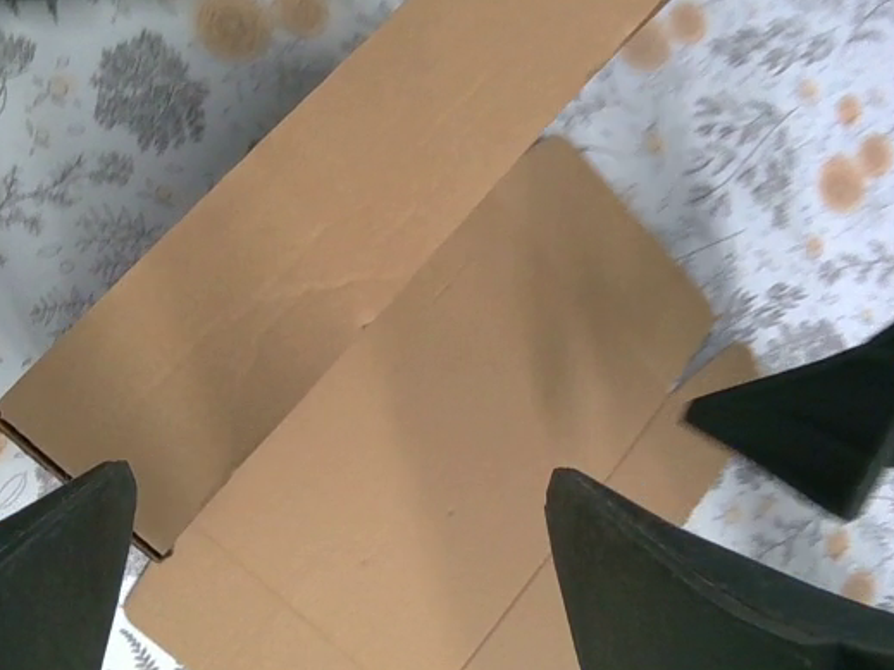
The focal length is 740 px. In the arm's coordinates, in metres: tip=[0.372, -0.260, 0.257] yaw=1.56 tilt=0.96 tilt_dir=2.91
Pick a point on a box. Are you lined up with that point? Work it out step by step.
Box: at (403, 331)
Where the gripper would land if lowered vertically: (205, 444)
Error right in the picture ≈ 0.109 m
Error up in the picture ≈ 0.064 m
Picture right, in the arm's axes = (cos(yaw), sin(yaw)) = (cos(1.56), sin(1.56)) = (0.011, 1.000)
Picture up, in the arm's axes = (-sin(yaw), cos(yaw)) = (-1.000, 0.011)
Move = error right * picture right + error up * picture up = 0.109 * (0.011, 1.000) + 0.064 * (-1.000, 0.011) = (-0.063, 0.110) m
Target = tip + move = (0.372, -0.260) + (-0.063, 0.110) = (0.309, -0.150) m
Length of the move = sqrt((-0.063)^2 + 0.110^2) = 0.127 m
Lined up (within 0.02 m)? 0.127 >= 0.02, so no
